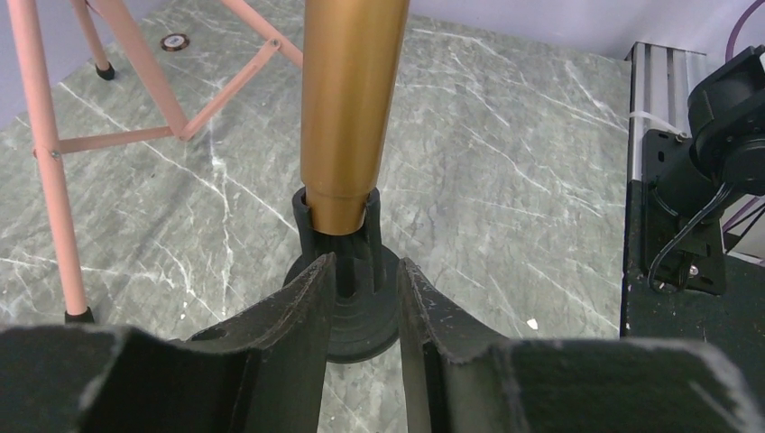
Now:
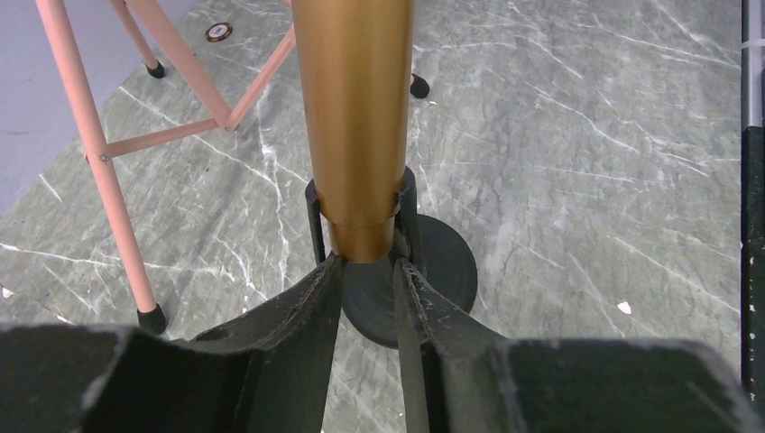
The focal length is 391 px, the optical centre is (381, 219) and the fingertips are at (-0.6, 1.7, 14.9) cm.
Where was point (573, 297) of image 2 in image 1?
[491, 313]
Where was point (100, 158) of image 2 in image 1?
[50, 153]
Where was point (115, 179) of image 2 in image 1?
[62, 176]
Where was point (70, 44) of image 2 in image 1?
[35, 39]
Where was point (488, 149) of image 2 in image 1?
[426, 179]
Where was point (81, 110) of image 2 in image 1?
[38, 106]
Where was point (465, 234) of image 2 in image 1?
[401, 254]
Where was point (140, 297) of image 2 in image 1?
[71, 298]
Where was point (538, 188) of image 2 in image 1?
[467, 217]
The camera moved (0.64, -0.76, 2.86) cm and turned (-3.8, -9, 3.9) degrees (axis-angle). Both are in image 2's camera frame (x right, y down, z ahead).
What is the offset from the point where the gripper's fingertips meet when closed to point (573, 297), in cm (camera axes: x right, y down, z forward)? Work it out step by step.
In image 1: (491, 313)
Lens distortion: small
Corrected for the turn = (491, 313) rotated by (3.8, 9, -3.9) degrees = (565, 281)
Disparity in y = 281 - 297 = -16 px
Pixels from centre = 281 - 219 = 62 px
Depth = (focal length * move down - pixels from centre * move ahead) / disparity = (391 * (-0.76) - 62 * 2.86) / (-16) = (-297.16 - 177.32) / (-16) = -474.48 / (-16) = 29.7 cm
Right of the camera: about 14.7 cm
Down from the camera: about 6.0 cm
Offset = (right, down, depth) - fingertips = (14.7, 6.0, 29.7) - (-0.6, 1.7, 14.9) = (15.3, 4.3, 14.8) cm
Between the fingers? no
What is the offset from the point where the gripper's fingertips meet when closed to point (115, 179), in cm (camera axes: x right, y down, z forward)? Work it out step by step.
In image 1: (62, 176)
Lens distortion: small
Corrected for the turn = (62, 176) rotated by (3.8, 9, -3.9) degrees = (149, 173)
Disparity in x = 149 - 115 = 34 px
Pixels from centre = 149 - 381 = -232 px
Depth = (focal length * move right - pixels from centre * move ahead) / disparity = (391 * 0.64 - (-232) * 2.86) / 34 = (250.24 - (-663.52)) / 34 = 913.76 / 34 = 26.9 cm
Right of the camera: about -18.6 cm
Down from the camera: about -2.7 cm
Offset = (right, down, depth) - fingertips = (-18.6, -2.7, 26.9) - (-0.6, 1.7, 14.9) = (-18.0, -4.4, 12.0) cm
Between the fingers? no
